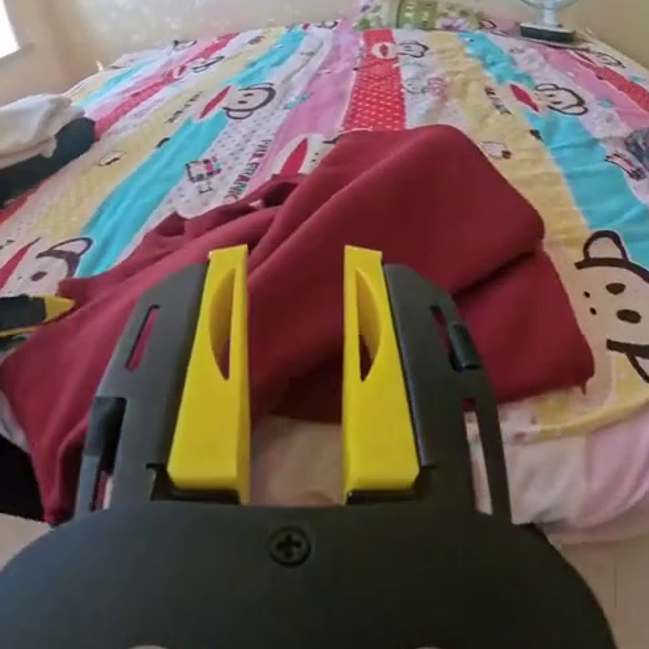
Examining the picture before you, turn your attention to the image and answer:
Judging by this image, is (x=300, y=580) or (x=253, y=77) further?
(x=253, y=77)

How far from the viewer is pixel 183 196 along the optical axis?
0.448 metres

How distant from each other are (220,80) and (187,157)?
417 millimetres

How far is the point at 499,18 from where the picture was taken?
1.069 metres

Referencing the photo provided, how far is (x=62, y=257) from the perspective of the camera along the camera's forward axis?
37.8 cm

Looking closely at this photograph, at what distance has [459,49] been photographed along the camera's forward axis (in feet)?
2.762

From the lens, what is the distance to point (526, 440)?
0.218m

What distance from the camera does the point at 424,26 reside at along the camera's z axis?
0.995m

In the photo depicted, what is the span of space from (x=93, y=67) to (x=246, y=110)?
1.635m

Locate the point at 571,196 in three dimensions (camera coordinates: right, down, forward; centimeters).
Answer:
(31.2, -14.4, 38.2)

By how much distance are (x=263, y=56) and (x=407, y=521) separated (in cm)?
122.0

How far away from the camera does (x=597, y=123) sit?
1.586ft

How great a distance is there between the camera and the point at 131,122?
0.661 m

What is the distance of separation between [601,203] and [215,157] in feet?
1.822

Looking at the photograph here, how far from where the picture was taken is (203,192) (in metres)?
0.451

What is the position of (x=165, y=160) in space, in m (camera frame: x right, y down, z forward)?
(-0.261, -0.265, 0.522)

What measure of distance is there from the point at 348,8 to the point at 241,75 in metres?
0.828

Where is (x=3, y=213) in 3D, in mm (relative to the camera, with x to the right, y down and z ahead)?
(-583, -179, 481)

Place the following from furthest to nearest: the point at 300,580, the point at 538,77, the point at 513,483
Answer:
the point at 538,77
the point at 513,483
the point at 300,580

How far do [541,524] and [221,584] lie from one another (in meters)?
0.256

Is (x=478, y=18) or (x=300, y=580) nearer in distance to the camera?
(x=300, y=580)

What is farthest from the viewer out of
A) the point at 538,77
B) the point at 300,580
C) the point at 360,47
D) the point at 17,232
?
the point at 360,47

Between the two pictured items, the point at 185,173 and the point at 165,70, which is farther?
the point at 165,70
